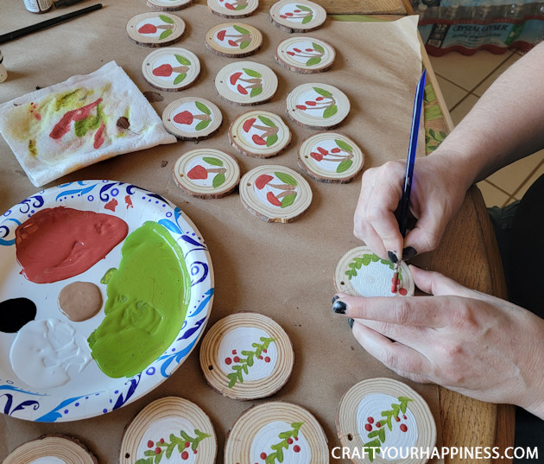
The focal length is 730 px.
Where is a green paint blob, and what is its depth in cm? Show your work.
Position in the image: (142, 302)
Opposite edges: (117, 377), (166, 230)
Apparent span = √((166 − 117)² + (377 − 230)²) = 155 px
True span ≈ 12.3 cm
Distance from the camera = focal length × true span / apparent span = 730 × 12.3 / 155 = 57.9 cm
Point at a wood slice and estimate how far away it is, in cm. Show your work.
Position in the image: (246, 356)
Opposite edges: (200, 355), (294, 357)
Apparent span = √((294 − 200)² + (357 − 355)²) = 94 px
True span ≈ 7.1 cm
Distance from the camera = focal length × true span / apparent span = 730 × 7.1 / 94 = 55.1 cm
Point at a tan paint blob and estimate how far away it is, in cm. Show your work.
Position in the image: (80, 301)
Opposite edges: (59, 306), (101, 295)
Apparent span = √((101 − 59)² + (306 − 295)²) = 43 px
True span ≈ 3.5 cm
Distance from the camera = focal length × true span / apparent span = 730 × 3.5 / 43 = 59.4 cm
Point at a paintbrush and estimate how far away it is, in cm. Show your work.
Position in the image: (408, 172)
Opposite edges: (393, 291), (424, 70)
Apparent span = √((424 − 393)² + (291 − 70)²) = 223 px
True span ≈ 16.7 cm
Distance from the camera = focal length × true span / apparent span = 730 × 16.7 / 223 = 54.7 cm
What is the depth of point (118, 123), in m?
0.692
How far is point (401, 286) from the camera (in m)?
0.598
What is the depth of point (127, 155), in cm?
68.0
